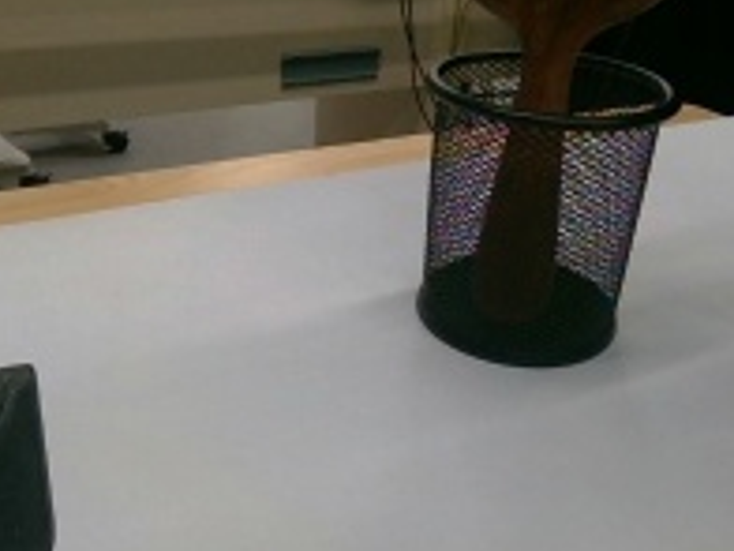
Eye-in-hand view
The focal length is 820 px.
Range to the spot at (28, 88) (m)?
1.364 m
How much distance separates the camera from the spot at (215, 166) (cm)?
52.5 cm
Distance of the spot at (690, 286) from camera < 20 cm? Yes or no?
No
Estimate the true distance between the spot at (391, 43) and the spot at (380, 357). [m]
1.403 m
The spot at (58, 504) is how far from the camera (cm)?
23.5 cm
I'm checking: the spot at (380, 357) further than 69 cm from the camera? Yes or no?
No
